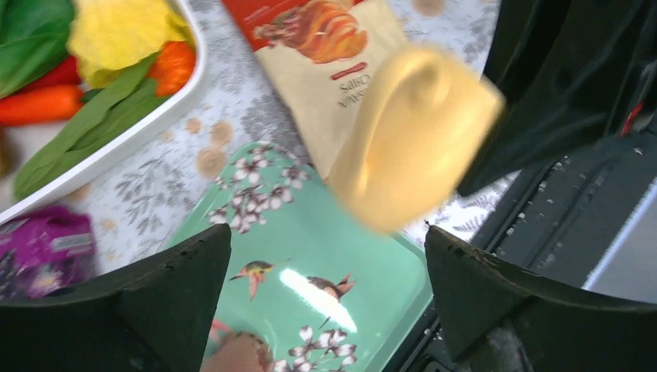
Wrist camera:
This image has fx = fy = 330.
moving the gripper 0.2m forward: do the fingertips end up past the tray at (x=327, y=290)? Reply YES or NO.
YES
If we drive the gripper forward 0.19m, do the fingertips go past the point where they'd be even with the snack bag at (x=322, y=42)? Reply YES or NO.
NO
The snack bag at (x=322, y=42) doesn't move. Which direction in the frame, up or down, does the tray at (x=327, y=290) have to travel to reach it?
up
